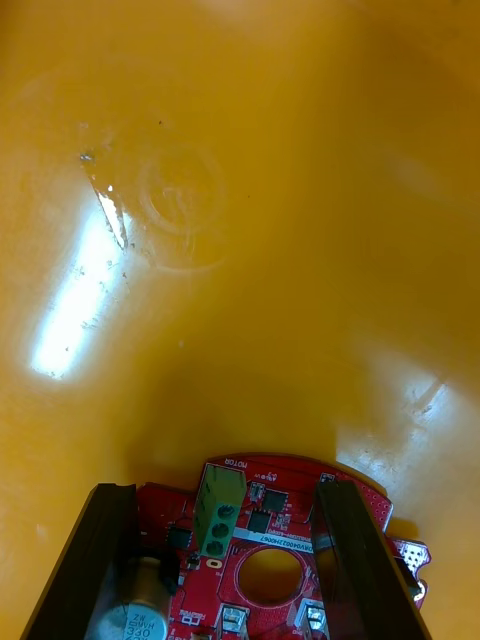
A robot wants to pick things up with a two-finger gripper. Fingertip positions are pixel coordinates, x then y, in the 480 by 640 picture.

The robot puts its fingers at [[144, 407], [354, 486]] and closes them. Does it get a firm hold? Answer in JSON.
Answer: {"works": false, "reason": "slips"}

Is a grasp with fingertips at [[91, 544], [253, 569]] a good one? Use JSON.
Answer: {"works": false, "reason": "slips"}

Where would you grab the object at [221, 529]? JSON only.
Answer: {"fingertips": [[131, 472], [299, 535]]}

